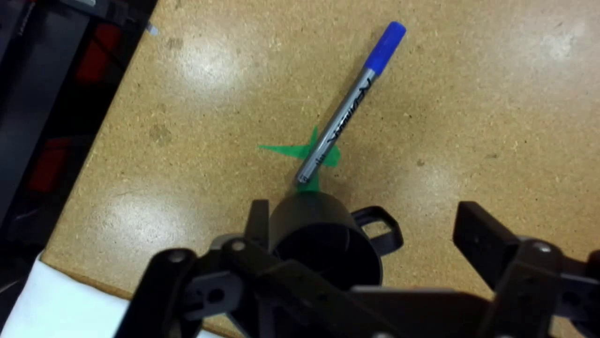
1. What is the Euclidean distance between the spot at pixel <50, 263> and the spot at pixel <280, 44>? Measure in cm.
30.3
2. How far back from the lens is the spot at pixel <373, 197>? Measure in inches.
13.7
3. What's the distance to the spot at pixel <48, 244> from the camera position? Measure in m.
0.332
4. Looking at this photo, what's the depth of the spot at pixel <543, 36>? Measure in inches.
13.2
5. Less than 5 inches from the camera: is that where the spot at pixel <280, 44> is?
Nope.
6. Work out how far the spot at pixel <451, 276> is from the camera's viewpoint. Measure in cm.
37.3
